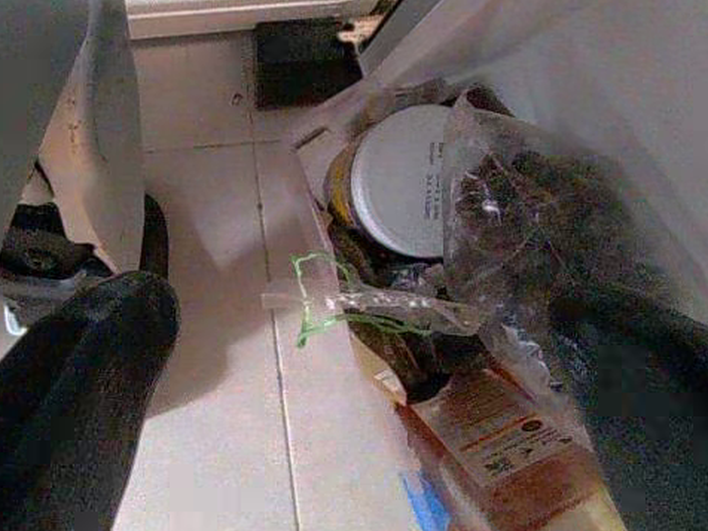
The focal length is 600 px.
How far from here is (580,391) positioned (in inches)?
3.87

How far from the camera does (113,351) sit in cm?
7.4

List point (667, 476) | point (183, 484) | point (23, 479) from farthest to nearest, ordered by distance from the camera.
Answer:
point (183, 484)
point (667, 476)
point (23, 479)

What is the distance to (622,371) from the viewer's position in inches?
3.36

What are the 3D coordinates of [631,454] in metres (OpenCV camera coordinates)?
(0.038, 0.026, 0.086)

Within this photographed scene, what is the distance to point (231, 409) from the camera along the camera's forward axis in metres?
0.55

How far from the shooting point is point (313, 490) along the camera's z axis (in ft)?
1.81

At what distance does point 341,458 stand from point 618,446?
19.46 inches

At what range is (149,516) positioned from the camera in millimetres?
528

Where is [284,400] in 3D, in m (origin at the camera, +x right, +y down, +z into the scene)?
(-0.064, 0.124, 0.557)

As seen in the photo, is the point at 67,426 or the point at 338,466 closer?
the point at 67,426

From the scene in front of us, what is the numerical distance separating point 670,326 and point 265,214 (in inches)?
20.59

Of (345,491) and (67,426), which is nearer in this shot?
(67,426)

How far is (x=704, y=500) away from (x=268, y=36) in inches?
19.69

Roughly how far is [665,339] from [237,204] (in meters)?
0.53

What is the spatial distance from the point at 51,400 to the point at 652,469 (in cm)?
7.4

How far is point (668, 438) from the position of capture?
7.7cm

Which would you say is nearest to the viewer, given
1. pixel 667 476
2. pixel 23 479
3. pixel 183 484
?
pixel 23 479

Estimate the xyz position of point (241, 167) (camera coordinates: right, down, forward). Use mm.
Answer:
(-109, -95, 574)

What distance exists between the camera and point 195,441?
21.38 inches

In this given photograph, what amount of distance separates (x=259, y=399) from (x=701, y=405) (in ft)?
1.68

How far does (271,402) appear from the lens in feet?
1.82
